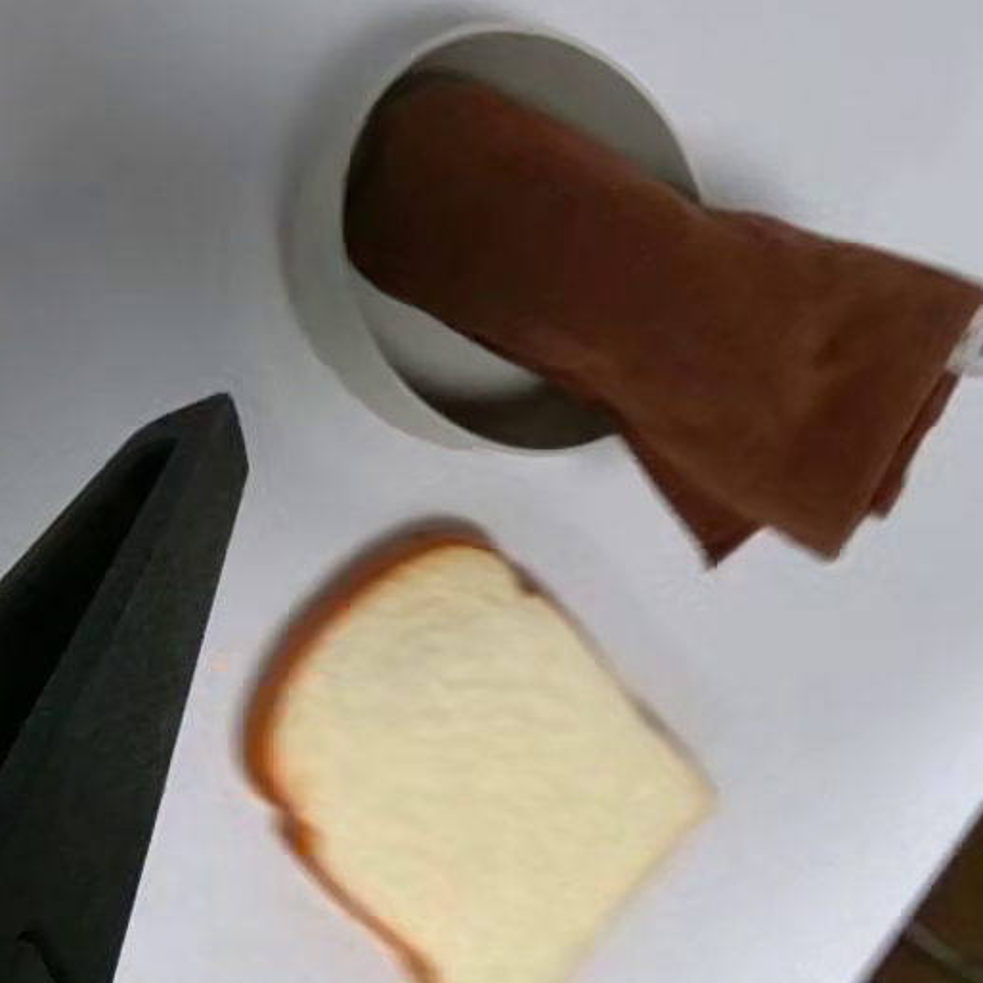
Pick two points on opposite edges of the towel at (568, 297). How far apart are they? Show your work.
Real size ≈ 17.0 cm
Opposite edges: (345, 197), (917, 455)
Size in pixels = √((917 - 345)² + (455 - 197)²) = 627 px
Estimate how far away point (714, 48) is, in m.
0.452
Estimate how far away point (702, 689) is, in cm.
44.3
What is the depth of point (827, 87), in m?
0.484
